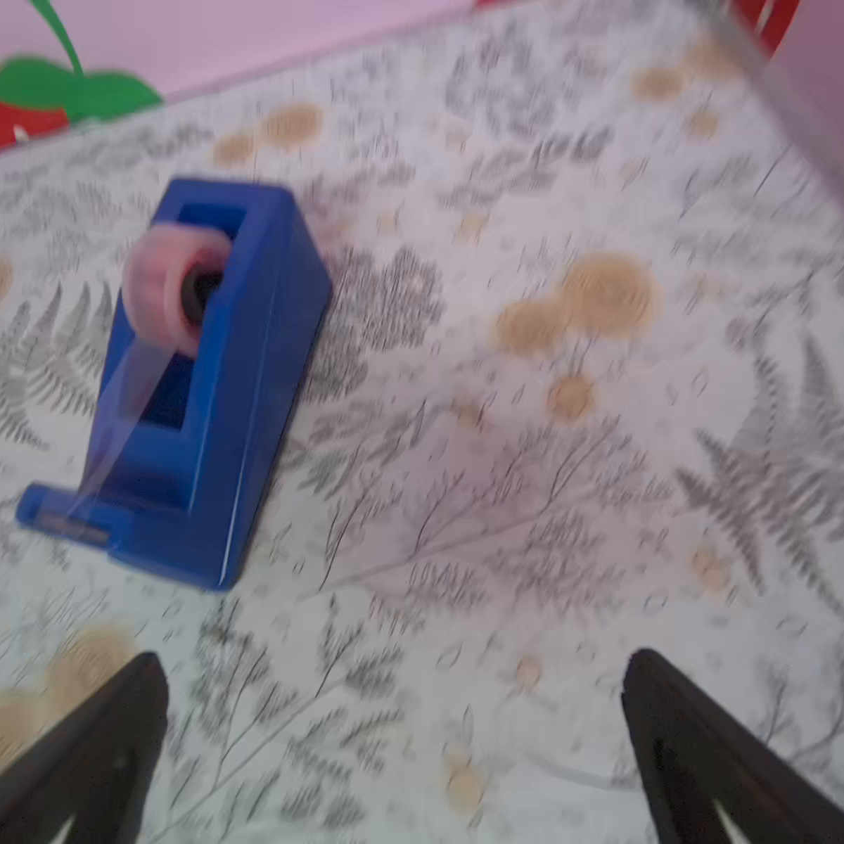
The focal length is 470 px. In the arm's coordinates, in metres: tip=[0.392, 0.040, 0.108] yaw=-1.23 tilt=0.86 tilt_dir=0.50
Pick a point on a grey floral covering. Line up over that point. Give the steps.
Grey floral covering: pixel (636, 432)
Going straight down, the gripper lands at: (443, 651)
Offset right in the picture ≈ 0.085 m
Offset up in the picture ≈ 0.082 m
Picture right, in the arm's axes = (cos(yaw), sin(yaw)) = (cos(-1.23), sin(-1.23)) = (0.334, -0.942)
Picture up, in the arm's axes = (-sin(yaw), cos(yaw)) = (0.942, 0.334)
Move = offset right × picture right + offset up × picture up = 0.085 × (0.334, -0.942) + 0.082 × (0.942, 0.334) = (0.106, -0.053) m
Goal = tip + move = (0.392, 0.040) + (0.106, -0.053) = (0.498, -0.013) m
Distance to move = √(0.106² + (-0.053)²) = 0.119 m
Lined up before the move (within 0.02 m)? 0.119 ≥ 0.02, so no
